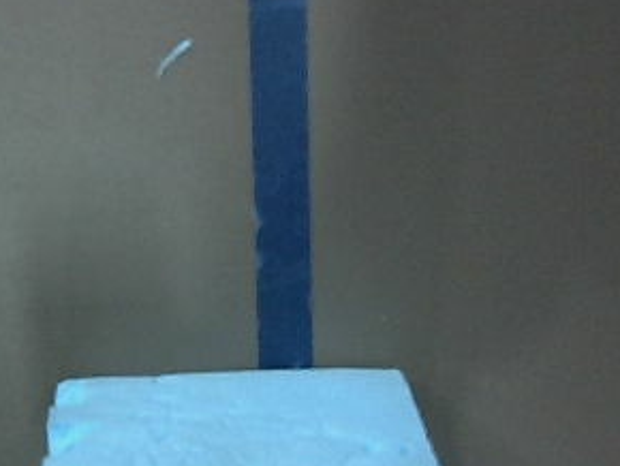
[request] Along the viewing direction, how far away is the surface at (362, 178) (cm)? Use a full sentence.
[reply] By my estimate, the surface at (362, 178) is 18.9 centimetres from the camera.
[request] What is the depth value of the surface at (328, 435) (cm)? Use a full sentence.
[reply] The range from the camera to the surface at (328, 435) is 14.6 centimetres.
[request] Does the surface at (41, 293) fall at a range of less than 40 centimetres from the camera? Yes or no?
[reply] Yes
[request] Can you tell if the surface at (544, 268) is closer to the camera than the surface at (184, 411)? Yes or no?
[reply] No
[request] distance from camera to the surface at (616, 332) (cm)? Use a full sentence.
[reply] Looking through the camera, the surface at (616, 332) is about 20.3 centimetres away.
